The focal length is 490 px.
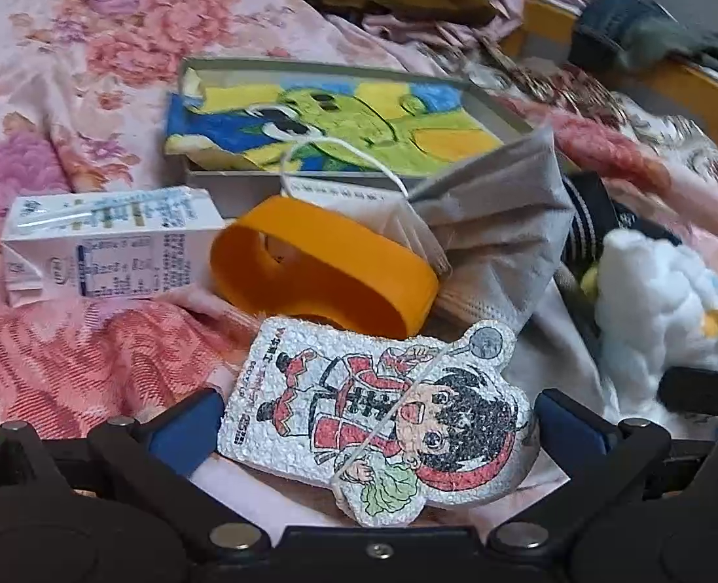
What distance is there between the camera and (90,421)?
0.151 m

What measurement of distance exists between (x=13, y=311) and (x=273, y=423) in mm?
130

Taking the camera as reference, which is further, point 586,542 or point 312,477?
point 312,477

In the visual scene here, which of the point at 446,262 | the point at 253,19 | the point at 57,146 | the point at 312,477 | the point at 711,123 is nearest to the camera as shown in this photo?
the point at 312,477

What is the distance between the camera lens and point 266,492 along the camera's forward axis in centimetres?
13.5

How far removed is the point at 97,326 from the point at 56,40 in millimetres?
505

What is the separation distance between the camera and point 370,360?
0.145 m

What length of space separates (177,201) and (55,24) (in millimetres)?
463

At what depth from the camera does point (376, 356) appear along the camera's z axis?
14.6 cm

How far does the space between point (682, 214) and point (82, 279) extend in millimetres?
522

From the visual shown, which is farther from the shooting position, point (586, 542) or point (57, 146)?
point (57, 146)

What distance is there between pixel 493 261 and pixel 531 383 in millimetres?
52

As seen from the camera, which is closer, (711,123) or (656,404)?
(656,404)

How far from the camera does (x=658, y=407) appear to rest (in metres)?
0.164

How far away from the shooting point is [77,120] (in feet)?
1.176

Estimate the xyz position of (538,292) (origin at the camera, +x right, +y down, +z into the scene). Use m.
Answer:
(0.069, 0.001, 0.180)

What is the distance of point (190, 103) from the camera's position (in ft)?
1.226

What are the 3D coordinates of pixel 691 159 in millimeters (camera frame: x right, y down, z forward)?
(388, -153, 462)

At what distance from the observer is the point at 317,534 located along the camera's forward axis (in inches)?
2.46

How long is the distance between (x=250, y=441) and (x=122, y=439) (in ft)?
0.172

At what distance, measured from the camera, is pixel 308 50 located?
2.056 feet

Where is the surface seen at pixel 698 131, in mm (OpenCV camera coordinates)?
(420, -197, 479)

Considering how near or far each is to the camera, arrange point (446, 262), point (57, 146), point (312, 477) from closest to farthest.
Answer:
point (312, 477) < point (446, 262) < point (57, 146)
